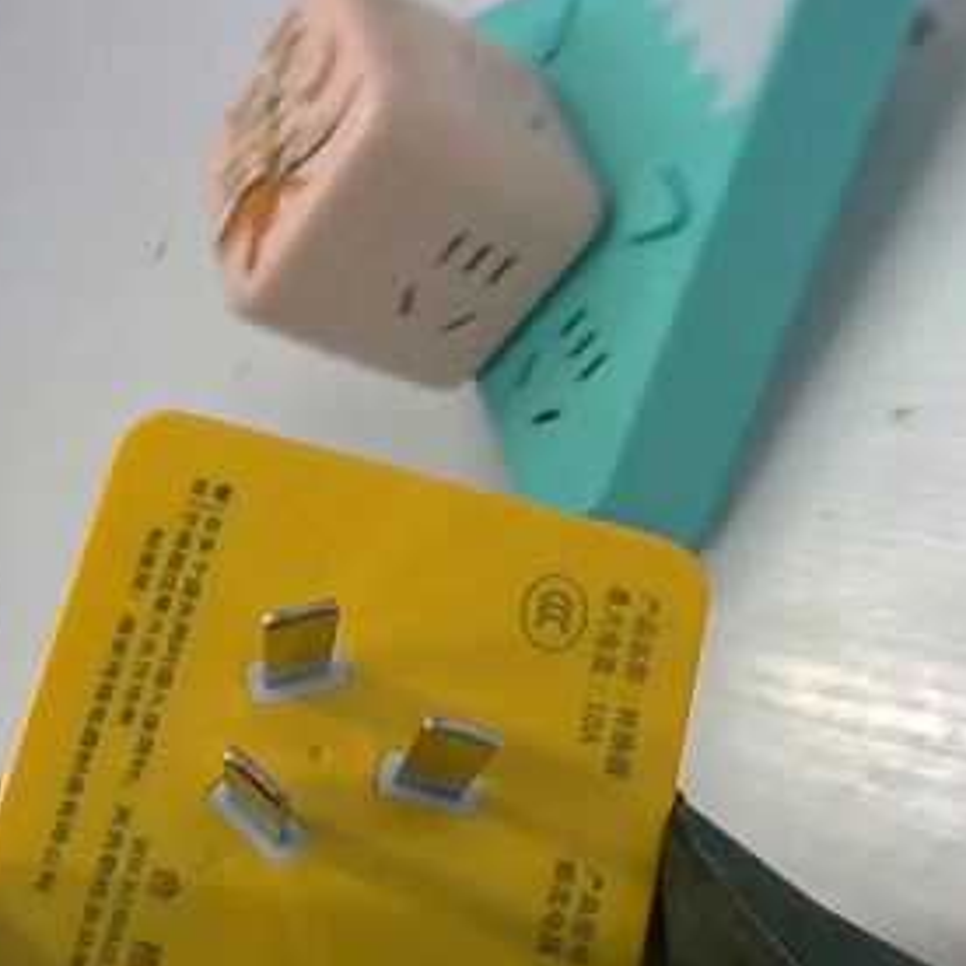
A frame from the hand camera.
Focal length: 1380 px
Between the white plug and the teal adapter, which would min() with key set to pixel x return, the teal adapter or the white plug?
A) the white plug
B) the teal adapter
A)
If you ran np.flipud on the photo, which side would the teal adapter appear on, left or right?
A) left
B) right
B)
